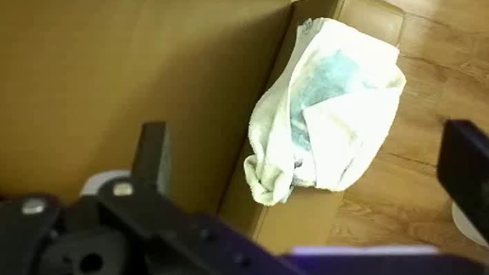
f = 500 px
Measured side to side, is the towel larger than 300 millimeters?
no

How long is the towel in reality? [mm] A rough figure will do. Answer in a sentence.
At full length, the towel measures close to 257 millimeters.

